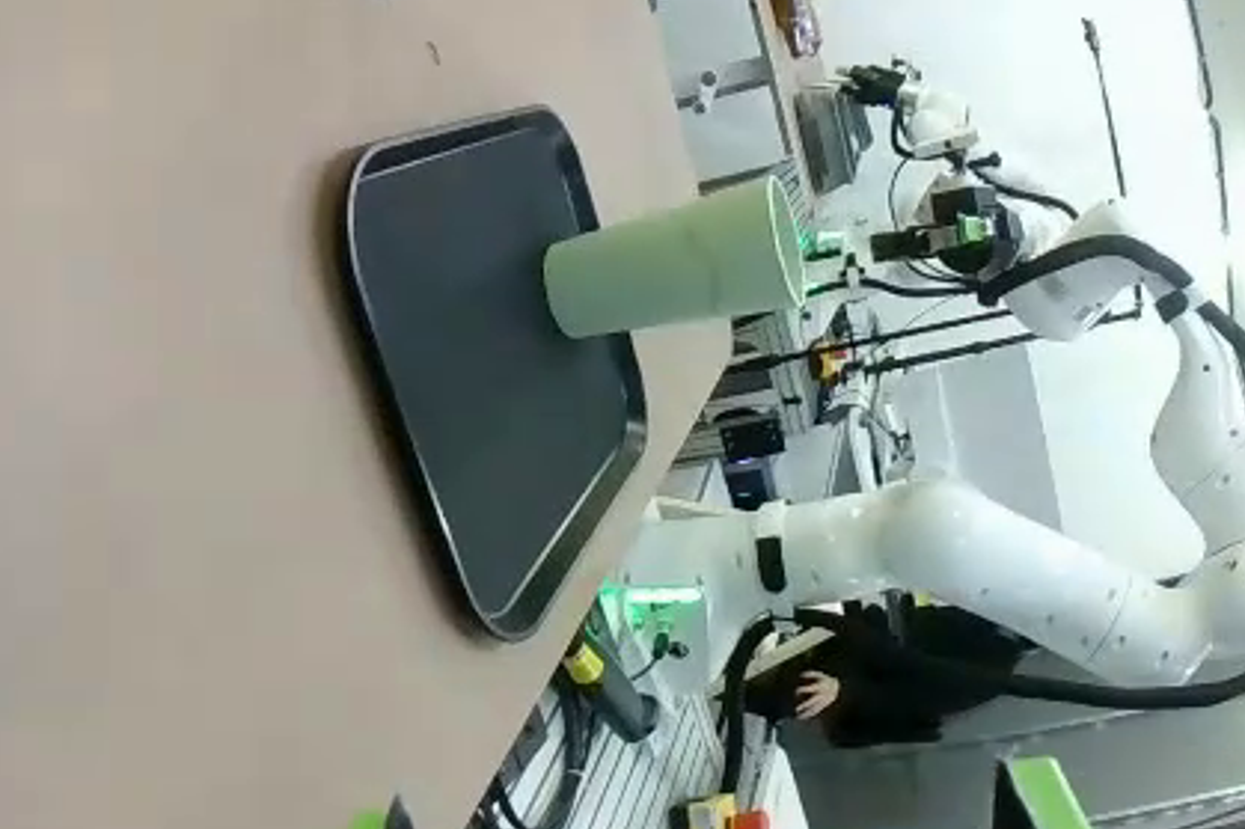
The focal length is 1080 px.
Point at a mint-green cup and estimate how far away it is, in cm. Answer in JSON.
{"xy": [717, 257], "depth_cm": 65.0}
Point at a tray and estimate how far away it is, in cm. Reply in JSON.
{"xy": [521, 420], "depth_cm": 62.0}
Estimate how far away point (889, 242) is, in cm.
105.0
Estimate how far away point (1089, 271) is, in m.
1.030
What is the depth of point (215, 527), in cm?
35.5
